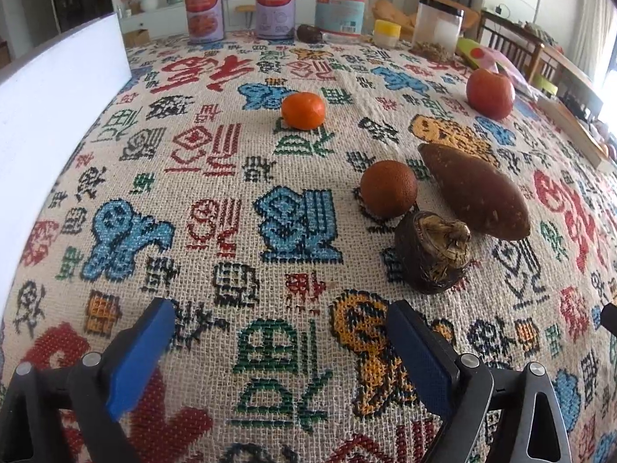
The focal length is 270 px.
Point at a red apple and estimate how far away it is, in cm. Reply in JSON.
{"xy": [490, 92], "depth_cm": 21.7}
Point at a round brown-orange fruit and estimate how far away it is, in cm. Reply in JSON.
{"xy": [388, 187], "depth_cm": 13.1}
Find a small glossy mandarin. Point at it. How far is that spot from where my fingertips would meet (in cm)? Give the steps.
Where the fingertips would meet: at (277, 298), depth: about 13.1 cm
Small glossy mandarin: at (302, 110), depth: about 18.3 cm
Ahead = object depth - fingertip depth = 18.3 - 13.1 = 5.2 cm
Right of the fingertips: about 1.8 cm
Down from the fingertips: about -11.7 cm
Straight-line distance = sqrt(ahead^2 + right^2 + down^2) = sqrt(5.2^2 + 1.8^2 + (-11.7)^2) = 12.9 cm
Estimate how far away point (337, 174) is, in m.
0.17
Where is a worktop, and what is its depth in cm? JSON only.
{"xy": [211, 216], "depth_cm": 14.7}
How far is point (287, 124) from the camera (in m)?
0.20
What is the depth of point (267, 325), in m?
0.11
